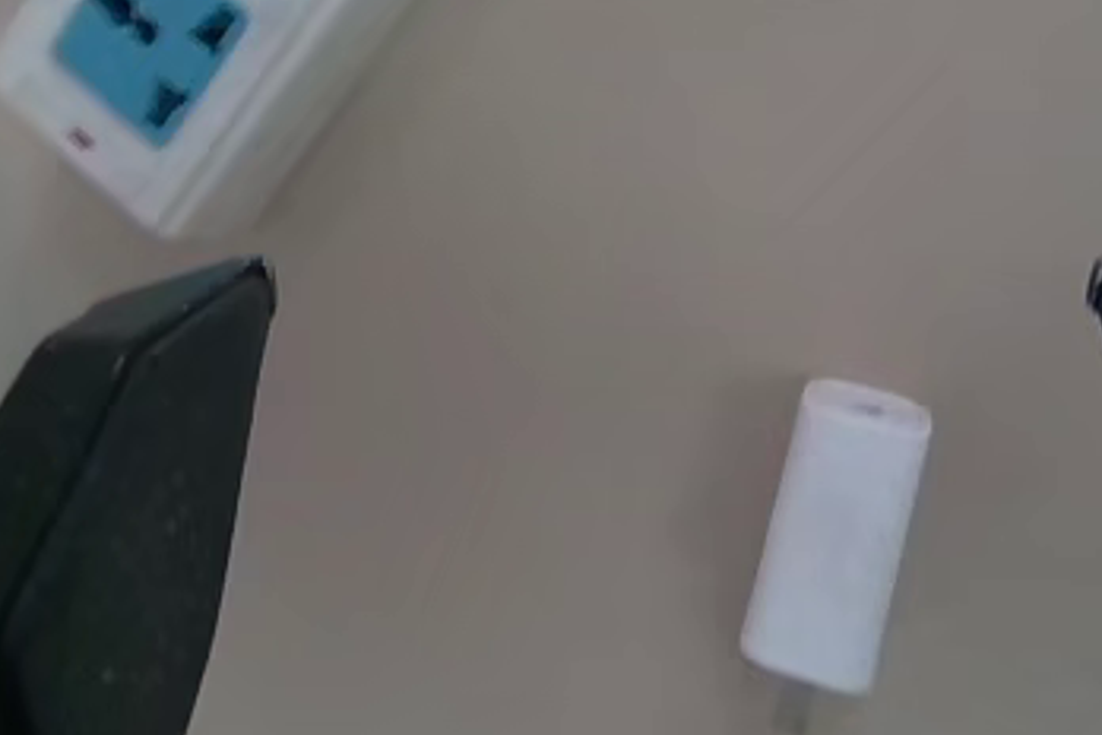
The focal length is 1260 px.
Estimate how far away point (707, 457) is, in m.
0.237
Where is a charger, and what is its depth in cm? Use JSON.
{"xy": [837, 533], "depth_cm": 20.1}
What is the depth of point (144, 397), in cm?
7.5
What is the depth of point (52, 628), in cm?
6.3
